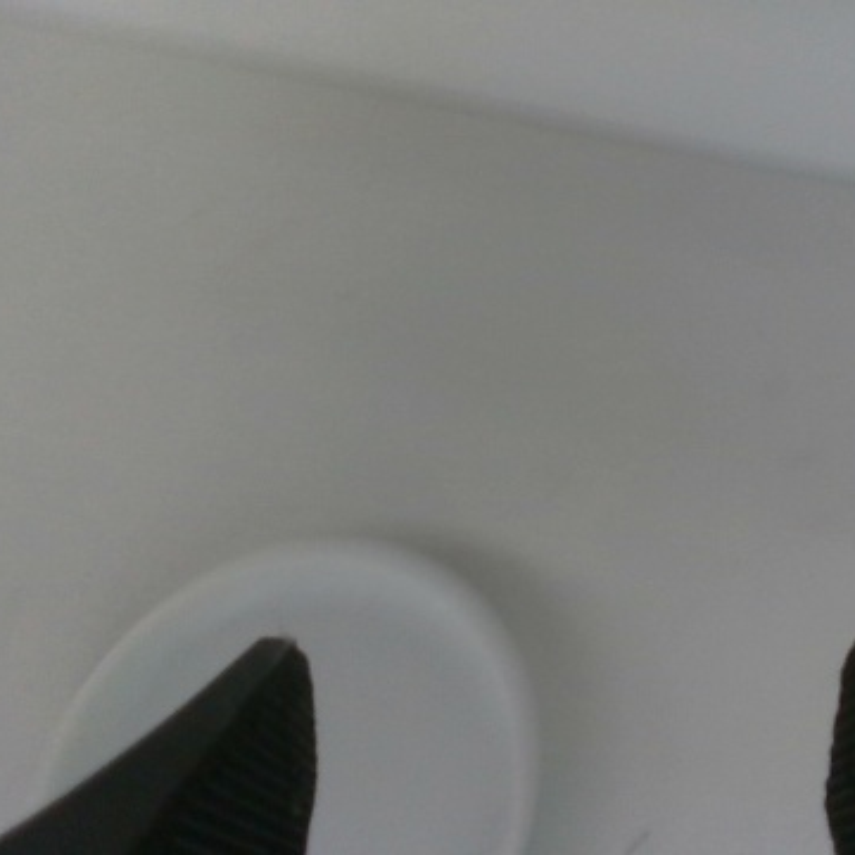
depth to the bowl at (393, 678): 16.8 inches
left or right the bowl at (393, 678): Left
